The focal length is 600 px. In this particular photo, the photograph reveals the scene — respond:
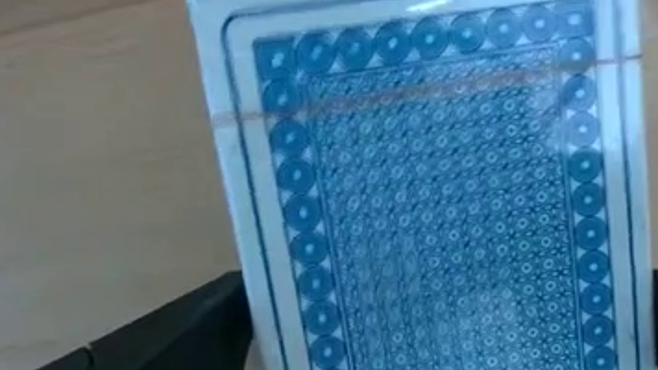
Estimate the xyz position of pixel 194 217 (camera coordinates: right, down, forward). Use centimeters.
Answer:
(-2.2, 0.5, 10.3)

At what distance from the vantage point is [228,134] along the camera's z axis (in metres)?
0.08

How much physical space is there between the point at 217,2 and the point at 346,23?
0.66 inches

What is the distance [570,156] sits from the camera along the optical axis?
0.271 feet

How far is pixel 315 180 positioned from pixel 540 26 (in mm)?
38

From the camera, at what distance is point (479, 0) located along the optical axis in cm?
7.9

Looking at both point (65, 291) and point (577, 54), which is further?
point (65, 291)

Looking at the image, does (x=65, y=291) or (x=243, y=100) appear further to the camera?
(x=65, y=291)

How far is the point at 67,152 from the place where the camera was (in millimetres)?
100

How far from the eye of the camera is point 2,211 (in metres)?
0.10

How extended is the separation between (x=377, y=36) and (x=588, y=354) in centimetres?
5.7

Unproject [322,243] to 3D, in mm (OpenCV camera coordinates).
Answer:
(-1, 8, 85)

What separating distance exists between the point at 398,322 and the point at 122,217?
0.05 m

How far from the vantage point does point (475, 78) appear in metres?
0.08

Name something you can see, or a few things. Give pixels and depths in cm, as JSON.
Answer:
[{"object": "blue card box", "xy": [437, 213], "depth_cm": 8.4}]

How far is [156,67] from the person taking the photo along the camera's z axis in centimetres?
9.8

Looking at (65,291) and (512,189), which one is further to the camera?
(65,291)

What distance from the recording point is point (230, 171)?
8.3cm
